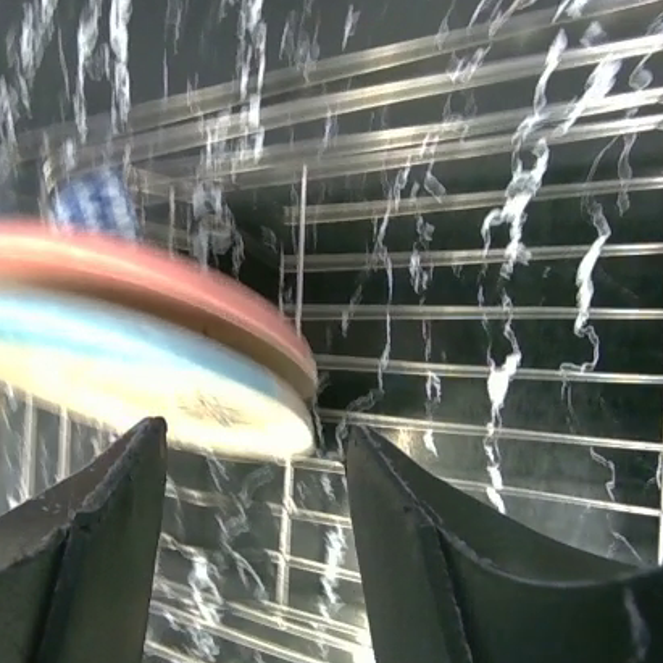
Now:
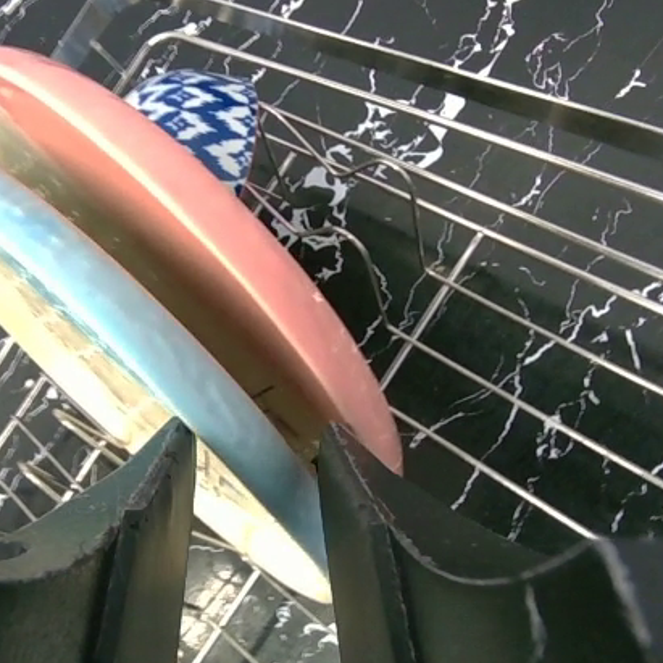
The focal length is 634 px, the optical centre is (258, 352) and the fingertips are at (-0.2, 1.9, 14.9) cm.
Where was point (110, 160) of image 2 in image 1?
[56, 253]
